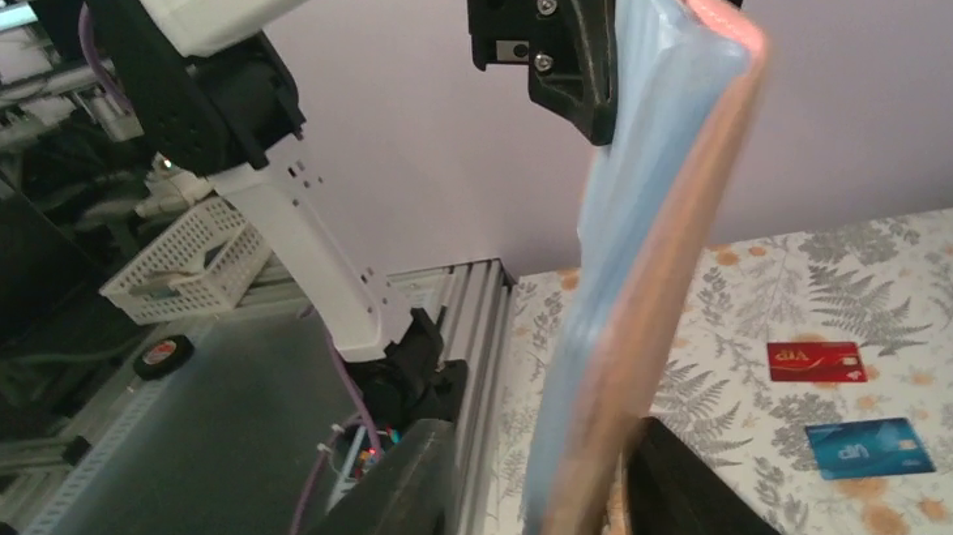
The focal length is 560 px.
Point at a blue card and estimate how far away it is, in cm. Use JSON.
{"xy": [872, 446], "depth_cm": 47.0}
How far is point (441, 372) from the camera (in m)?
0.66
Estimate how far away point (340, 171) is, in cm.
78.2
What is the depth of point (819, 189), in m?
0.74
